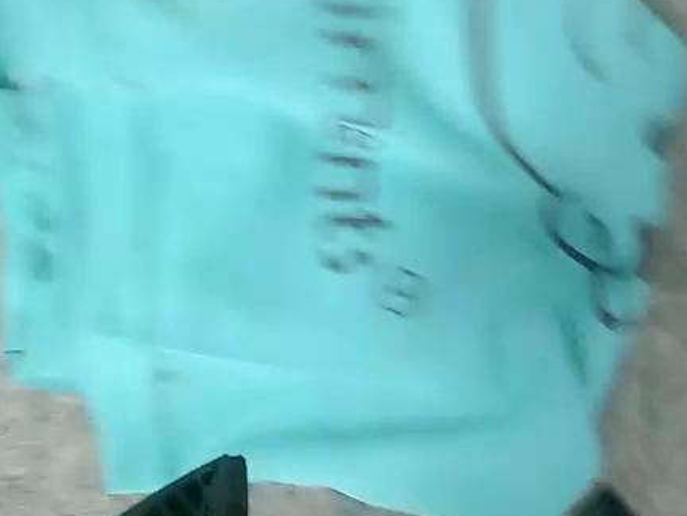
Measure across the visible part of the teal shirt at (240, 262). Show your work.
Physical size ≈ 18.3 cm
Opposite edges: (0, 262), (638, 262)
Size in the image = 638 − 0 = 638 px
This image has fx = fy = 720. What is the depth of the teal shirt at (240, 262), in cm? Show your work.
Distance from the camera = focal length × physical size / size in the image = 720 × 18.3 / 638 = 20.7 cm
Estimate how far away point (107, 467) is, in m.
0.229
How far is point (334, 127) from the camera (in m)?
0.196
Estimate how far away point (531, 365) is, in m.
0.220
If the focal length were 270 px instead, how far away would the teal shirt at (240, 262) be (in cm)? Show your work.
Distance from the camera = focal length × physical size / size in the image = 270 × 18.3 / 638 = 7.7 cm
